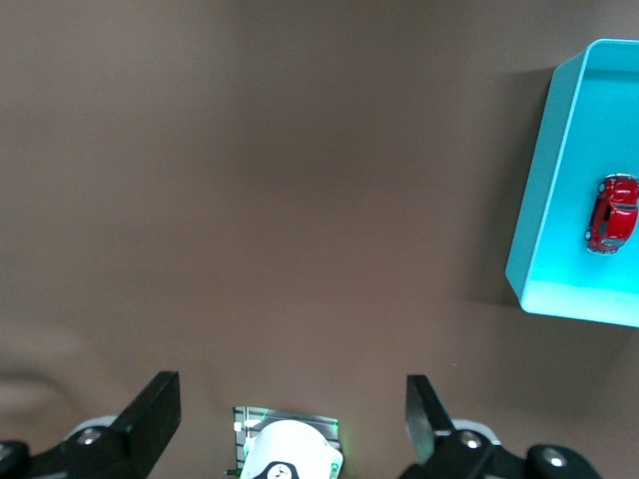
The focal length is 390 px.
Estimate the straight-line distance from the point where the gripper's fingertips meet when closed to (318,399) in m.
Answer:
0.575

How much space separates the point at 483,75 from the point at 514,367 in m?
0.454

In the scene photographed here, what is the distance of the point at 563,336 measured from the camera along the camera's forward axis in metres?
0.601

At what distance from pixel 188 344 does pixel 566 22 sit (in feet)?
2.457

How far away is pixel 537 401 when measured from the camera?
25.12 inches

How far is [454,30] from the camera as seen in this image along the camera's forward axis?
0.500 meters

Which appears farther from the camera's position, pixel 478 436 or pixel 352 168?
pixel 352 168

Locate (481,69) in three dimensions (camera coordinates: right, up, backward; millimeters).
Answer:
(212, 228, -509)

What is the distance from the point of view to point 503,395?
25.34 inches

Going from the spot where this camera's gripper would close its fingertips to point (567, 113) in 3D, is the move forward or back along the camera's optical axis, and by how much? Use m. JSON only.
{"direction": "forward", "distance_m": 0.270}

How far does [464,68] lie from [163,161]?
0.460 m

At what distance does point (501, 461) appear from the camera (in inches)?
3.97

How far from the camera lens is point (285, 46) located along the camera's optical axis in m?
0.532

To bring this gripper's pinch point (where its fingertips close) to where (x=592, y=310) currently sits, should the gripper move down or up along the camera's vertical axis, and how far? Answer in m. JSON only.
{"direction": "down", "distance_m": 0.033}

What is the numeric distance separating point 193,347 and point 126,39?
0.508 meters

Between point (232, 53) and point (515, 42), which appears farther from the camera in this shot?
point (232, 53)

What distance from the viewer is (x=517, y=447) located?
2.195 feet

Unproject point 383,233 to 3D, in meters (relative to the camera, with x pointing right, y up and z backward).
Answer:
(0.094, 0.012, -0.590)

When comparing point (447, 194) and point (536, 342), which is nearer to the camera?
point (447, 194)

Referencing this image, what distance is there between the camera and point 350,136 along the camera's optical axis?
55.5cm

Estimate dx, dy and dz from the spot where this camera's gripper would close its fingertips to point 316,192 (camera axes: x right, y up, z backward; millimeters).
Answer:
(2, 134, -421)

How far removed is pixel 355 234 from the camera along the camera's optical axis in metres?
0.595

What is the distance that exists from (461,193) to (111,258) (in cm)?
58.5

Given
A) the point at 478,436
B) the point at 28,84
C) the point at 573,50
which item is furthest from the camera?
the point at 28,84

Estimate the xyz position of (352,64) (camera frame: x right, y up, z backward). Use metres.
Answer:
(0.042, 0.242, -0.527)

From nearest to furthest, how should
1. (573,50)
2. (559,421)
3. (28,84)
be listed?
(573,50)
(28,84)
(559,421)

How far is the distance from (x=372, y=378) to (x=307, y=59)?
51.9 centimetres
